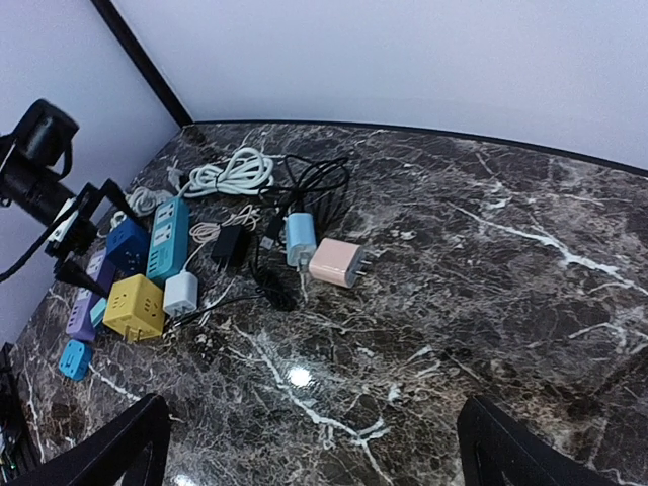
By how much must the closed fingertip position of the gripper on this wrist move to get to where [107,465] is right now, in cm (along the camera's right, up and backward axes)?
(-4.8, 0.1, 3.5)

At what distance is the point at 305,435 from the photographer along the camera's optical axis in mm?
270

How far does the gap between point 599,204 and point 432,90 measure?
0.852 feet

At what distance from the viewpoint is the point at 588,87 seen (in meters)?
0.281

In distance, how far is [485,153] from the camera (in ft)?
1.261

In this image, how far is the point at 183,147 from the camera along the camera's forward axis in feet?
2.335

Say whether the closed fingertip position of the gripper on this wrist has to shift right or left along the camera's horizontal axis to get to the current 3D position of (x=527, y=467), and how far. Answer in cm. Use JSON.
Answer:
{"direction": "right", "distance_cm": 4.7}

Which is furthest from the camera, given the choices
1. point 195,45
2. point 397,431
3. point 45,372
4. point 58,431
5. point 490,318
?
point 195,45

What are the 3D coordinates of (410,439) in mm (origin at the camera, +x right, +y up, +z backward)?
(76, -155, -238)

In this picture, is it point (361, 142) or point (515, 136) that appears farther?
point (361, 142)

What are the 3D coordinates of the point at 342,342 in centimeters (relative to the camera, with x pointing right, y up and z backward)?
(2.6, -9.1, -31.3)

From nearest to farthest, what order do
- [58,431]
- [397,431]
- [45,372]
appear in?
[397,431]
[58,431]
[45,372]

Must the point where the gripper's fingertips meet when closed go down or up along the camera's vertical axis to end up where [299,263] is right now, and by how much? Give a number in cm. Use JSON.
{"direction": "up", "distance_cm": 3.1}

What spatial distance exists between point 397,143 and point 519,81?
0.187 metres

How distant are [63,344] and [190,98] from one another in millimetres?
611

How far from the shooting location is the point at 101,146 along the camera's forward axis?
0.685 meters

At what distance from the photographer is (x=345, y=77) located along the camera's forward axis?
484 millimetres

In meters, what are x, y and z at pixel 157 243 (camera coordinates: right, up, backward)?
(-0.229, 0.001, -0.471)

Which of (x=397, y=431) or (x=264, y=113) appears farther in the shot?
(x=264, y=113)

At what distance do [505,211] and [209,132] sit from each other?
608 mm

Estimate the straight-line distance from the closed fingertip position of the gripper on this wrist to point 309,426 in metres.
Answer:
0.209

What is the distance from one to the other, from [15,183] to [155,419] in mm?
385

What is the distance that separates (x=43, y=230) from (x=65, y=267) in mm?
417

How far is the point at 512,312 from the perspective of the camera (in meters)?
0.266

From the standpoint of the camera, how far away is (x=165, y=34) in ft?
1.948

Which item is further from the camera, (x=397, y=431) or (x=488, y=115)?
(x=488, y=115)

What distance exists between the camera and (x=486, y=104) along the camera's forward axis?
389mm
